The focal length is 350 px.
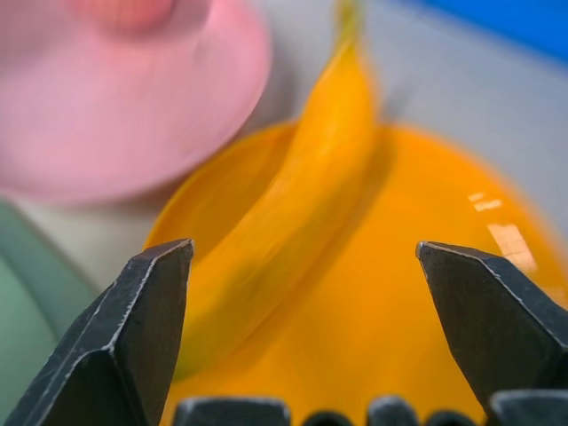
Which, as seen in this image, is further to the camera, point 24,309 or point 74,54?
point 74,54

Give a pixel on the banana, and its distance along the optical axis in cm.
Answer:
(303,204), 15.7 cm

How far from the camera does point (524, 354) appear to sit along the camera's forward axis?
2.47 inches

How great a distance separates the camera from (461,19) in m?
0.259

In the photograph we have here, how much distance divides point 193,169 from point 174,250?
9.9 centimetres

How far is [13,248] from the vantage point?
176 mm

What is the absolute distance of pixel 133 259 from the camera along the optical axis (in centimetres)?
7.6

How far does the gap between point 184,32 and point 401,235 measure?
0.656ft

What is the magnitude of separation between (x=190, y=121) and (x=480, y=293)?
0.604 feet

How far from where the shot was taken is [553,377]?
5.9 centimetres

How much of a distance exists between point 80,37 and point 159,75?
6.3 cm

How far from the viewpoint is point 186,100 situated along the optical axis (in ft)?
0.726

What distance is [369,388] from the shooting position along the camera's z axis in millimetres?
155

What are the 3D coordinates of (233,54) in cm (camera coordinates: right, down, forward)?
(-3.1, -10.5, 23.1)

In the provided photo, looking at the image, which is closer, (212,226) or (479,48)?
(212,226)

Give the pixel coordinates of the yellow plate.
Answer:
[408,319]

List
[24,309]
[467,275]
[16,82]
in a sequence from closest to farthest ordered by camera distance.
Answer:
[467,275]
[24,309]
[16,82]

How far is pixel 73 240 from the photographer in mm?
180

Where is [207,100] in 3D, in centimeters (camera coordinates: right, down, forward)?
(-4.6, -7.1, 22.0)
